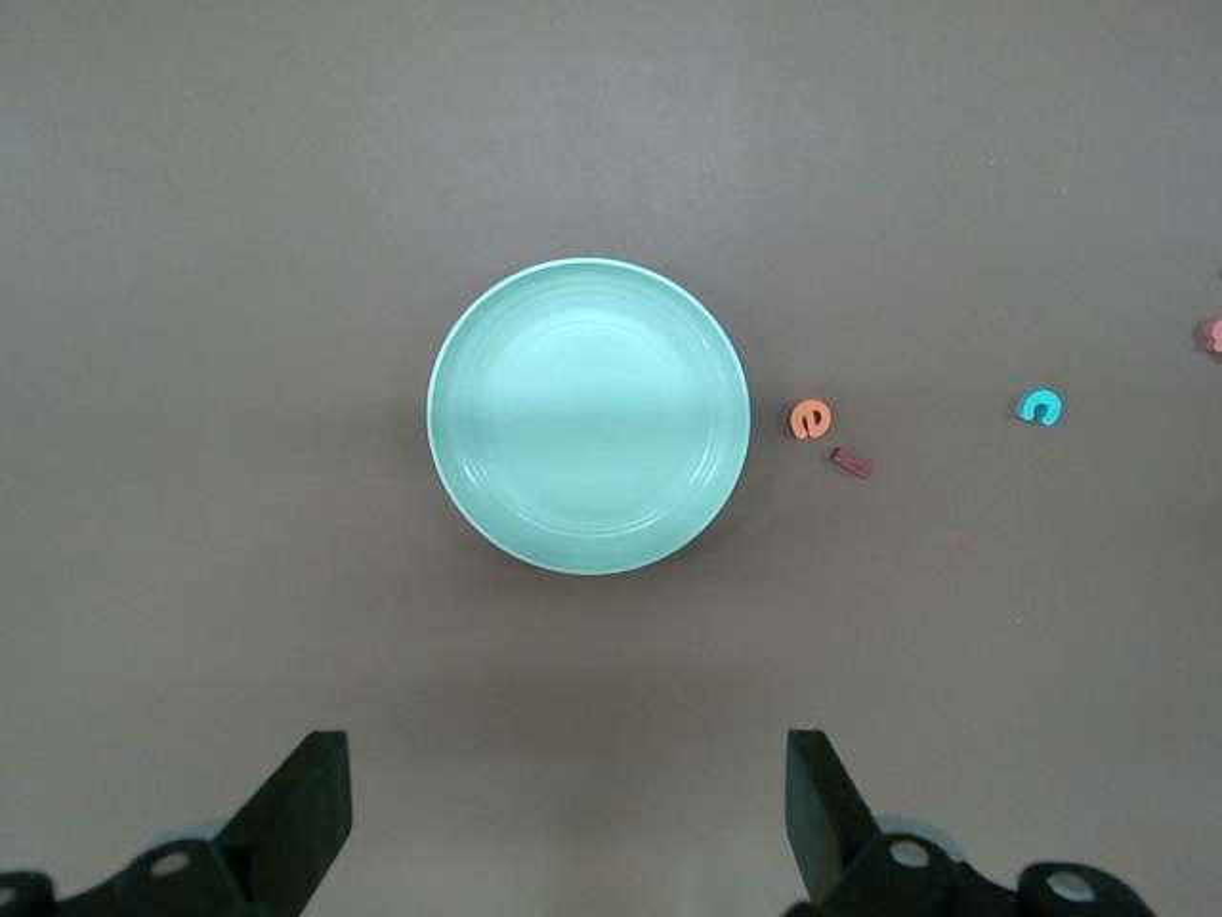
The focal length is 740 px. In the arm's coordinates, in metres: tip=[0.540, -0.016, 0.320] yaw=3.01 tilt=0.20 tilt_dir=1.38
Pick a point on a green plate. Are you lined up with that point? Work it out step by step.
Green plate: at (592, 409)
Spot straight below the gripper: (606, 419)
Error right in the picture ≈ -0.009 m
Error up in the picture ≈ 0.006 m
Picture right, in the arm's axes = (cos(yaw), sin(yaw)) = (cos(3.01), sin(3.01)) = (-0.991, 0.131)
Picture up, in the arm's axes = (-sin(yaw), cos(yaw)) = (-0.131, -0.991)
Move = error right × picture right + error up × picture up = -0.009 × (-0.991, 0.131) + 0.006 × (-0.131, -0.991) = (0.008, -0.007) m
Goal = tip + move = (0.540, -0.016) + (0.008, -0.007) = (0.548, -0.023) m
Distance to move = √(0.008² + (-0.007)²) = 0.011 m
Lined up (within 0.02 m)? 0.011 < 0.02, so yes
